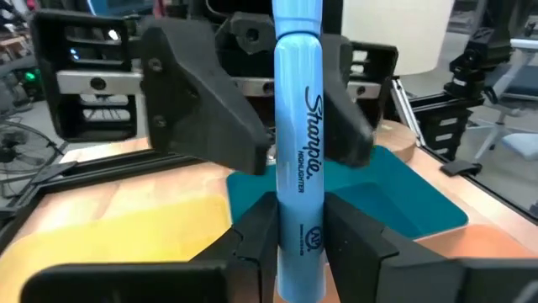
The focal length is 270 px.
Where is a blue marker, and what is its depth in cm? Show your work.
Position in the image: (298, 13)
Edges: (277, 151), (322, 151)
Apparent size = 322 - 277 = 45 px
Real size ≈ 1.5 cm
Distance = focal length · real size / apparent size = 270 · 1.5 / 45 = 9.0 cm
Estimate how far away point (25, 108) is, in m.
3.373
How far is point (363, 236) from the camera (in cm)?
6.8
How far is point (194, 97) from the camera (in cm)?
10.5
